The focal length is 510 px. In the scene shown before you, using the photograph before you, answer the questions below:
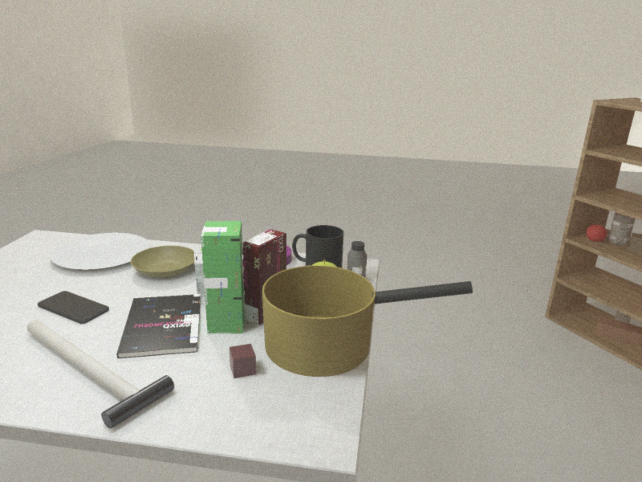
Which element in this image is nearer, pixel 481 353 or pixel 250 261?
pixel 250 261

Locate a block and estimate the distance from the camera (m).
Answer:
(242, 361), 0.847 m

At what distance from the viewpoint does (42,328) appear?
0.933 metres

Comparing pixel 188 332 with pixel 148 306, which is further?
pixel 148 306

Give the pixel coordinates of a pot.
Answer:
(325, 299)

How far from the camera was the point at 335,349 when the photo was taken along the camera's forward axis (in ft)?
2.778

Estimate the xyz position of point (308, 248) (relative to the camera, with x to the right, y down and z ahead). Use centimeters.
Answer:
(-2.9, 1.8, 118.8)

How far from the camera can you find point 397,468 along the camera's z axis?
1.595 m

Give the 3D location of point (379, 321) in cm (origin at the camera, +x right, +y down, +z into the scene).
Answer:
(27.2, 37.7, 239.7)

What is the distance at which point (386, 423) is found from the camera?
5.828ft

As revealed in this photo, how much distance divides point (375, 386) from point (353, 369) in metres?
1.133

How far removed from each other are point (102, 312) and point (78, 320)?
0.048 meters

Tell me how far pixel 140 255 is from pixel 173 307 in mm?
254

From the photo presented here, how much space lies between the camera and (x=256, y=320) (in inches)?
39.80

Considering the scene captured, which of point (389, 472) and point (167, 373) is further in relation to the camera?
point (389, 472)

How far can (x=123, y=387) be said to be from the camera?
2.588 ft

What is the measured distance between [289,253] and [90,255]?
498 mm

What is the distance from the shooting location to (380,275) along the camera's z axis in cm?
285.3

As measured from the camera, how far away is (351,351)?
2.843 ft

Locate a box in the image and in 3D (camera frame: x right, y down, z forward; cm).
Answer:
(261, 267), at (-11.3, 4.9, 96.5)

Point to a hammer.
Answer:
[105,377]
